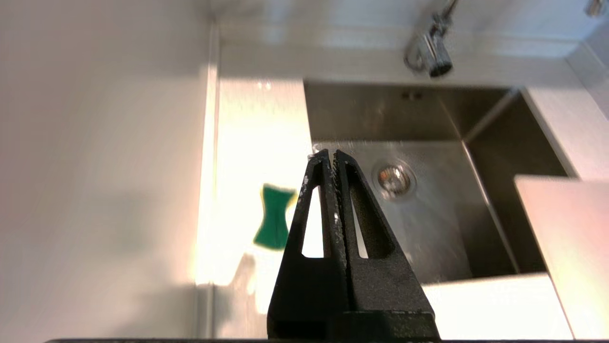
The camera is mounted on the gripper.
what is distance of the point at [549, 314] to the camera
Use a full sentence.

From the lens, the point at [549, 314] is about 43.9 cm away.

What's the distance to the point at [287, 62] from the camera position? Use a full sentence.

By my estimate, the point at [287, 62] is 58.6 cm from the camera.

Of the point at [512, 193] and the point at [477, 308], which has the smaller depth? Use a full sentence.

Between the point at [512, 193] and the point at [477, 308], the one more in the foreground is the point at [477, 308].

